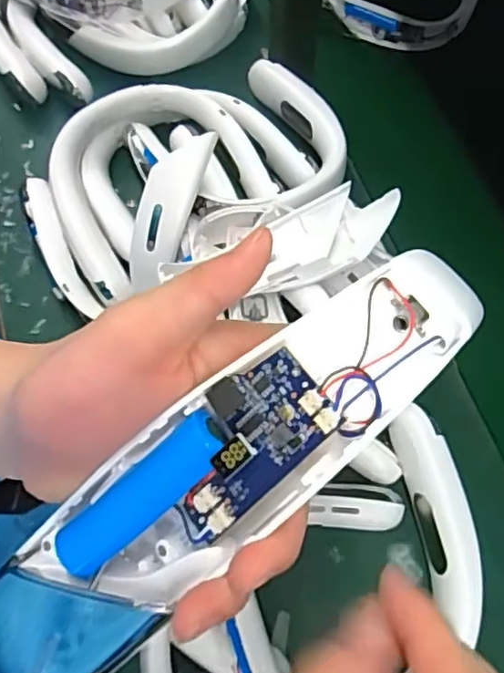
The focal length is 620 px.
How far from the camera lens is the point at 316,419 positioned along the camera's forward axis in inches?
8.16

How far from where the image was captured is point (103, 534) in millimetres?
230

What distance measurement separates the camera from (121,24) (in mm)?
653

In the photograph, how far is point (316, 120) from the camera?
625mm

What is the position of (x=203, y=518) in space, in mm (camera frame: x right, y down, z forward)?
(-14, 54, 219)

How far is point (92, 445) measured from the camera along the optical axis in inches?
8.15

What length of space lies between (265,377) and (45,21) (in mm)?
660

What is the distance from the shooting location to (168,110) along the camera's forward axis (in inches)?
25.02

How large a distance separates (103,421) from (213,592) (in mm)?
63

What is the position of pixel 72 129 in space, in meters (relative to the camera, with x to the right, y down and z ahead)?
(-0.176, -0.208, 0.599)

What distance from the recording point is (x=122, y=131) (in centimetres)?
64.3

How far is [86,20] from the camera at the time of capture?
65.0cm

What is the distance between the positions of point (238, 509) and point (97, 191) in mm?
474

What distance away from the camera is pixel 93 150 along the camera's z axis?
61.3cm

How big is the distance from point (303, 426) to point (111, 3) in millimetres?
599

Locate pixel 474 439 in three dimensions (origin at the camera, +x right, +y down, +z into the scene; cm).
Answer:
(20.7, 8.7, 59.2)

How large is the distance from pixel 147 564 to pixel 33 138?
0.571 metres
